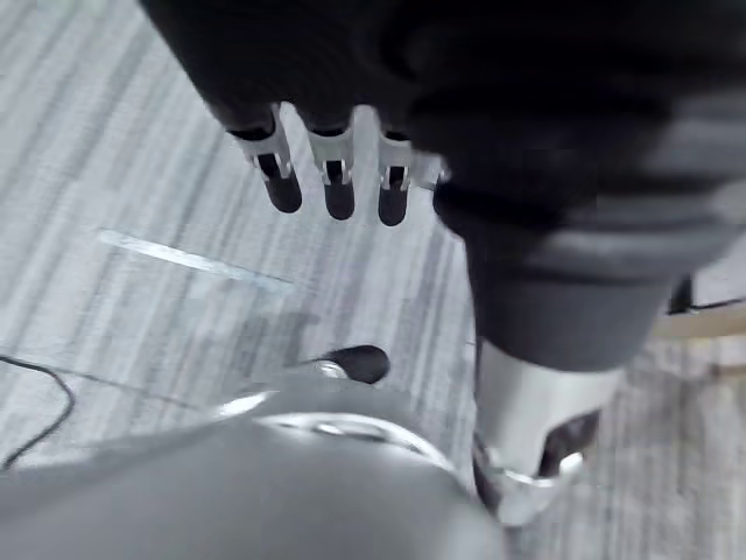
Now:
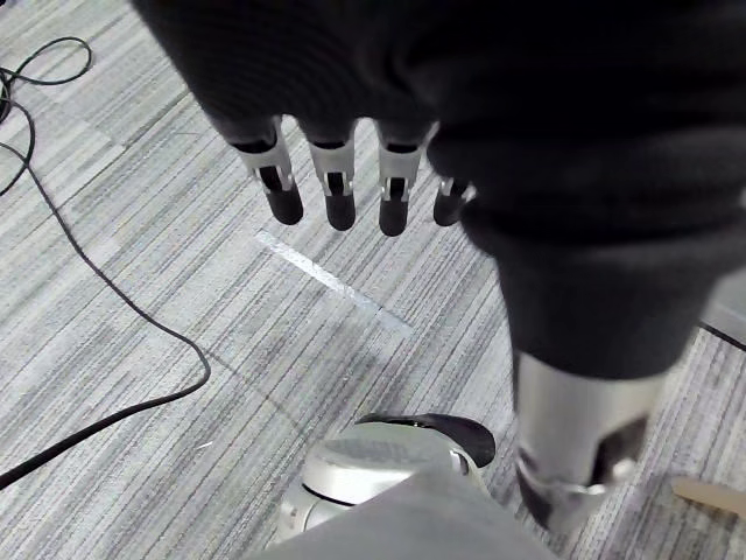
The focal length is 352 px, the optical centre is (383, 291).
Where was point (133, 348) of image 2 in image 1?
out of view
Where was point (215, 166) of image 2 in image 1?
[22, 174]
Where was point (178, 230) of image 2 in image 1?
[6, 254]
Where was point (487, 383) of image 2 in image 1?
[371, 311]
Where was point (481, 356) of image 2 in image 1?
[361, 290]
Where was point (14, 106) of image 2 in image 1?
out of view
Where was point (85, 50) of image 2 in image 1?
out of view
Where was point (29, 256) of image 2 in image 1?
out of view
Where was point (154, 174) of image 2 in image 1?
out of view
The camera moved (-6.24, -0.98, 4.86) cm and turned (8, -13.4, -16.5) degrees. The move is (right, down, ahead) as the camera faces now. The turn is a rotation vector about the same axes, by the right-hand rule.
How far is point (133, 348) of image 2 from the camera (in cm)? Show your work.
Same point in image 1: out of view, so can't triangulate
Depth ≈ 58.2 cm
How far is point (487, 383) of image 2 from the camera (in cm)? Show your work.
Same point in image 1: (371, 311)
Lens distortion: small
Without the rotation = (371, 311) rotated by (-8, 13.4, 16.5) degrees = (441, 369)
Parallax in x = 441 − 487 = -46 px
Pixels from centre = 441 − 383 = 58 px
Depth = (focal length × move right − pixels from centre × move ahead) / parallax = (352 × (-6.24) − 58 × 4.86) / (-46) = (-2196.48 − 281.88) / (-46) = -2478.36 / (-46) = 53.9 cm
